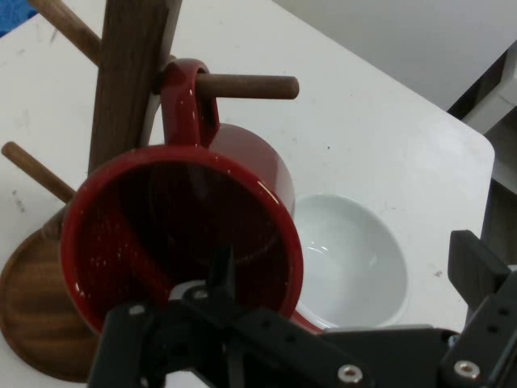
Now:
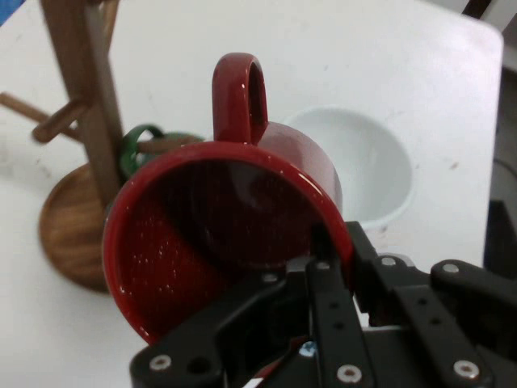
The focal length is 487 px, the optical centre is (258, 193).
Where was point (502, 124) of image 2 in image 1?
hidden
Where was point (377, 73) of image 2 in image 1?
[375, 164]
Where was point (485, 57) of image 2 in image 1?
[475, 169]
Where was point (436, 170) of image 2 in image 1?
[421, 277]
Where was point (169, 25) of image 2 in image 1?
hidden
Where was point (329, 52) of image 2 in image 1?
[332, 134]
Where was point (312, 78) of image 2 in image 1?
[313, 157]
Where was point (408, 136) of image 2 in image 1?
[398, 236]
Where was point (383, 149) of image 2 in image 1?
[379, 250]
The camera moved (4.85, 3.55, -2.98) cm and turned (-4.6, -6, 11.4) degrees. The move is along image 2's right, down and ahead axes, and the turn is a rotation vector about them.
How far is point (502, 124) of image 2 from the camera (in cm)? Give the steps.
In image 1: hidden, so can't triangulate
Estimated depth ≈ 167.6 cm
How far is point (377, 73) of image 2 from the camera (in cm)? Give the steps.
In image 1: (375, 164)
Lens distortion: small
Without the rotation = (375, 164) rotated by (4.6, 6, -11.4) degrees = (419, 94)
Disparity in x = 419 − 377 = 42 px
Pixels from centre = 419 − 258 = 161 px
Depth = (focal length × move right − pixels from centre × move ahead) / disparity = (487 × 4.85 − 161 × (-2.98)) / 42 = (2361.95 − (-479.78)) / 42 = 2841.73 / 42 = 67.7 cm
